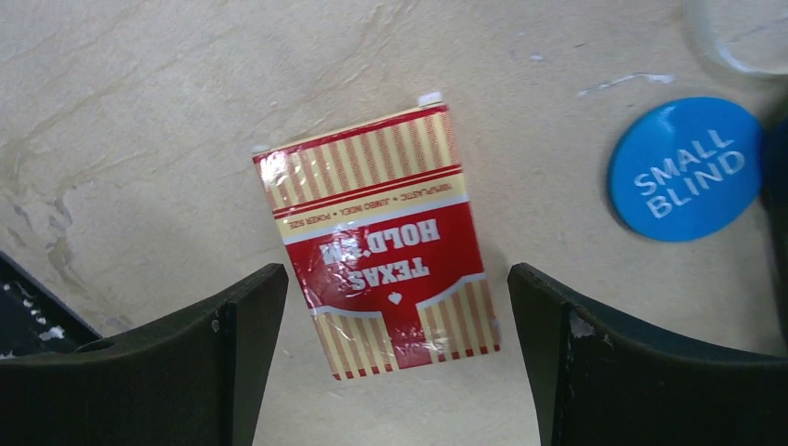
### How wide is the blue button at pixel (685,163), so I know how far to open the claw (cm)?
Close to 4.9 cm.

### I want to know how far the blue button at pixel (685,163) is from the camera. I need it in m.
It's roughly 0.135 m from the lens.

